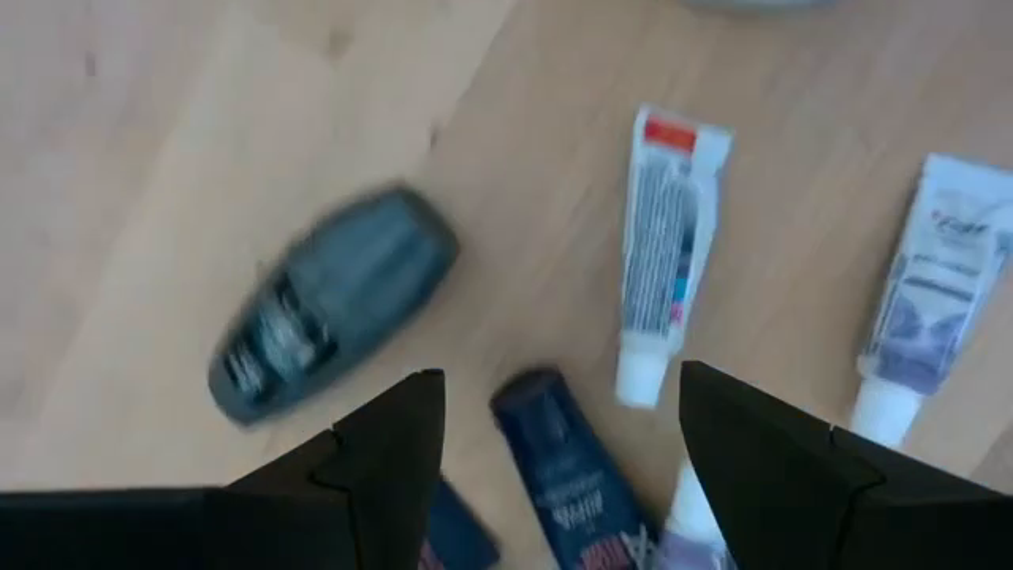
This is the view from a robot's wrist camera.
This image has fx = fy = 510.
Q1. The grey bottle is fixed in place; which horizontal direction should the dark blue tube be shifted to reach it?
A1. left

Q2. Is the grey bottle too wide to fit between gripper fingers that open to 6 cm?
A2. no

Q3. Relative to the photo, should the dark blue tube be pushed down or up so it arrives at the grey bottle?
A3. up

